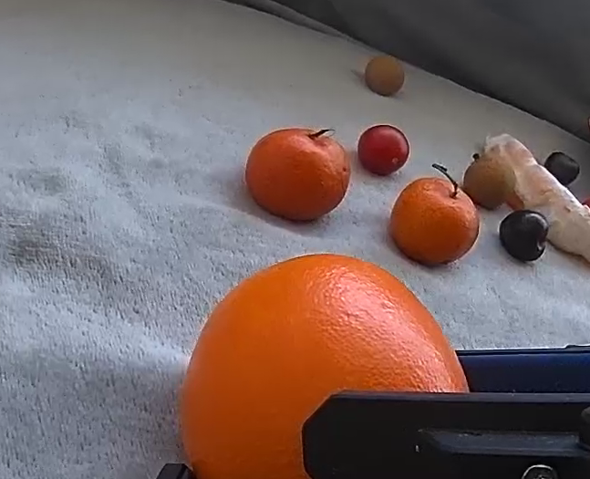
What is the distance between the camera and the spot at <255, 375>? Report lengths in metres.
About 0.101 m
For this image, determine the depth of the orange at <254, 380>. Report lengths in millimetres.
About 100 mm
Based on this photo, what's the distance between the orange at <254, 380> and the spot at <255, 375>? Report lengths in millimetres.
About 1 mm
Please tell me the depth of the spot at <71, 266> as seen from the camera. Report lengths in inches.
About 6.4 in
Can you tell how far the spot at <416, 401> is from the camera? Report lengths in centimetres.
About 7.9 cm
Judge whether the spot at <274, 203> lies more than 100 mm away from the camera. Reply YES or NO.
YES
